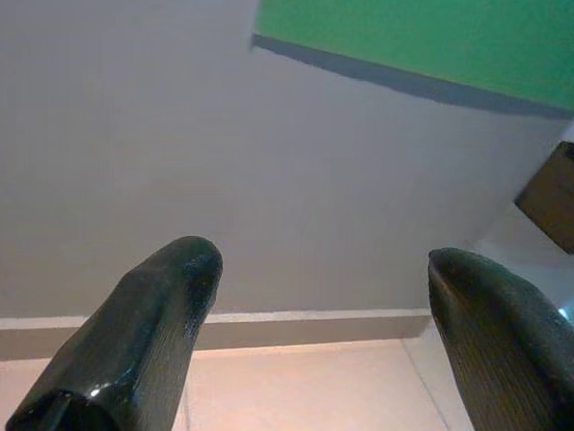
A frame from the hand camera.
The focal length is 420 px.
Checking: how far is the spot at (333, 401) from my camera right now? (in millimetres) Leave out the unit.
857
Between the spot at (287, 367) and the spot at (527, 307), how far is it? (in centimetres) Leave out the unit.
87.4
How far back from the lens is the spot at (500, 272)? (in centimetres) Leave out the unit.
8.2
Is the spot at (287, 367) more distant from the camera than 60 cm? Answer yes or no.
yes
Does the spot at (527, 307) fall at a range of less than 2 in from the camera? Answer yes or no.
no
